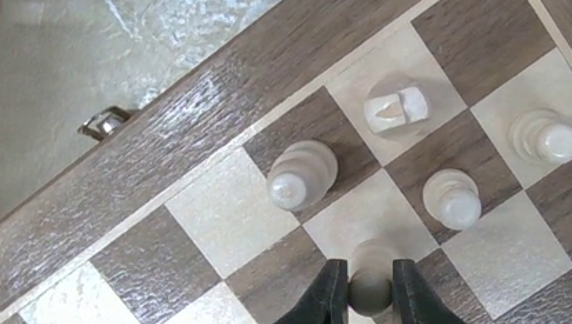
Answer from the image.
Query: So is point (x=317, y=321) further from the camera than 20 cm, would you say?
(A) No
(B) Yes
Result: A
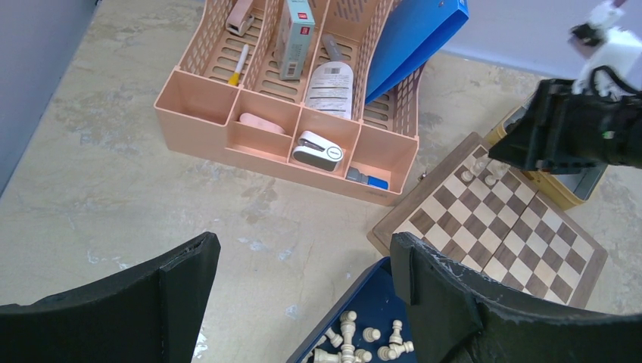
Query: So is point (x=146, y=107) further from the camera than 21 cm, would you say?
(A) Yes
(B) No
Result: A
